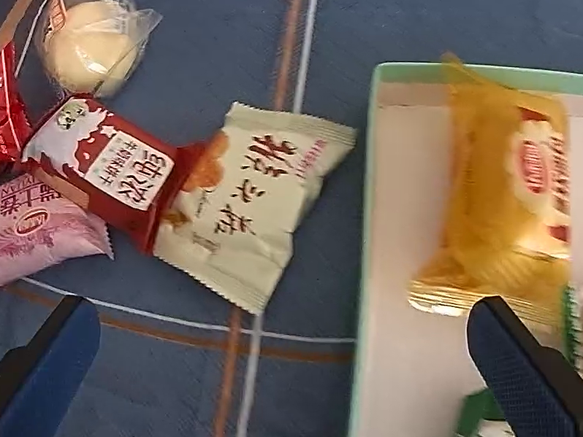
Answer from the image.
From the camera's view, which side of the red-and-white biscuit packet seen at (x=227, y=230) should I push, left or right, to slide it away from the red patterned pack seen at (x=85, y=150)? left
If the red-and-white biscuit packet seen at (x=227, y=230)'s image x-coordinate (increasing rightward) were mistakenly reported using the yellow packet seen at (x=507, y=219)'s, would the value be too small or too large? too large
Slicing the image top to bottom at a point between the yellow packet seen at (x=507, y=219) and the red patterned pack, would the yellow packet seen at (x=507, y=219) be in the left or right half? right
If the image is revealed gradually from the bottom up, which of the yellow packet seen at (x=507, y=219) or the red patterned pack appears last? the red patterned pack
